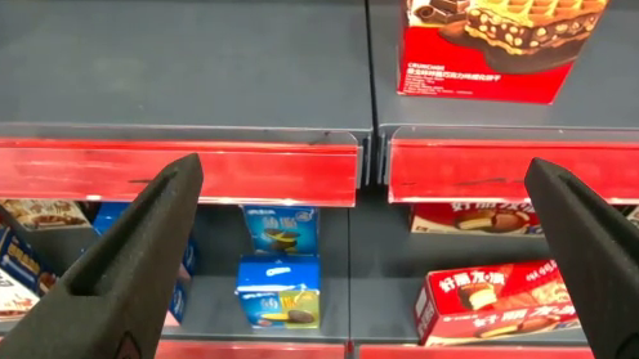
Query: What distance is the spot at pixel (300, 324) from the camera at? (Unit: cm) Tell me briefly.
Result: About 55.9 cm from the camera.
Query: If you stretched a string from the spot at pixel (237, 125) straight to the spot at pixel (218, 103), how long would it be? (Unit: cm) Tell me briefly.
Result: Just about 2.4 cm.
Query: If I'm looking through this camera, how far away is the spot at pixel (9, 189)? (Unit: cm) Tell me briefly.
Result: Around 27.3 cm.
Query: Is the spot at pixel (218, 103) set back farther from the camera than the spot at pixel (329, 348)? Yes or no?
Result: No.
